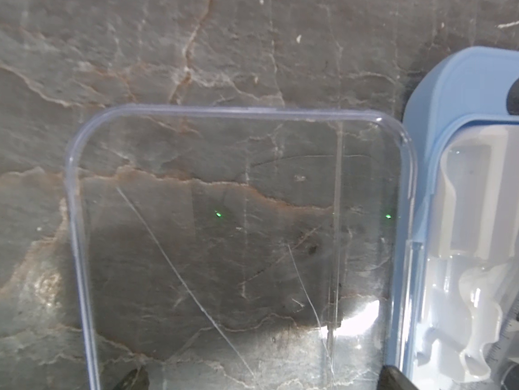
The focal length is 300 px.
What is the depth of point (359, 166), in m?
0.108
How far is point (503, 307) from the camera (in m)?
0.122
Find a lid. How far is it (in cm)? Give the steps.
Position in the image: (241, 213)
Edges: (79, 299), (405, 306)
Size in pixels = sqrt((405 - 79)^2 + (306 - 299)^2) = 326 px
Physical size: about 11.2 cm
Depth = focal length * physical size / size in pixels = 300 * 11.2 / 326 = 10.3 cm
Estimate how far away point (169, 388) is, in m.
0.102
